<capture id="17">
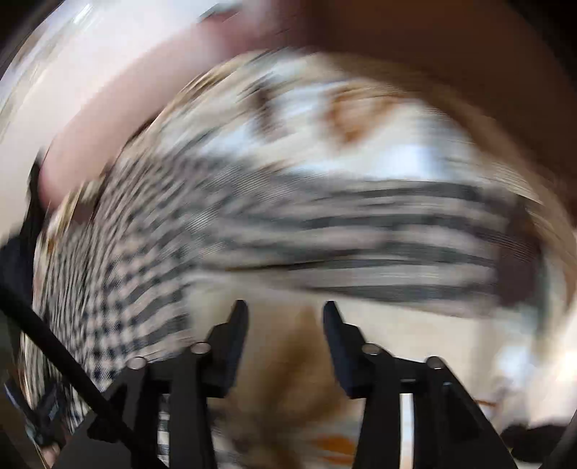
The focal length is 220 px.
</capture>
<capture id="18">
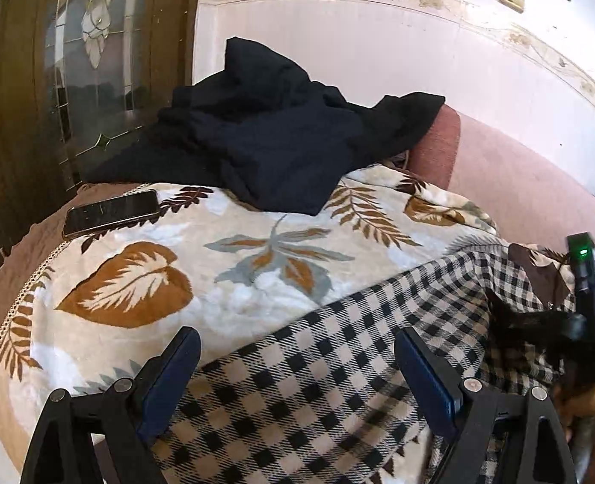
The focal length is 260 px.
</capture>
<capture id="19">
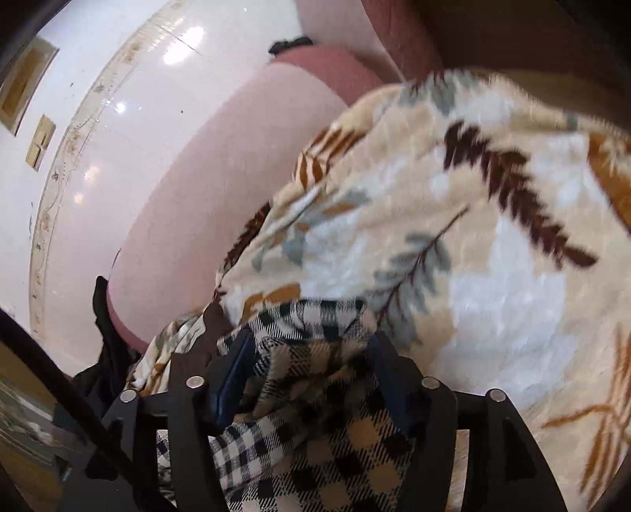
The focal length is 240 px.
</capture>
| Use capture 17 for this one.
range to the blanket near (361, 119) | 21.8 cm |
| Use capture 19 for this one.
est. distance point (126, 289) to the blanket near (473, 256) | 59.1 cm |
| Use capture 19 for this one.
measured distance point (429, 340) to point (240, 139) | 37.8 cm |
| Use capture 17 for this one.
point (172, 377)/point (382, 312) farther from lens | point (382, 312) |
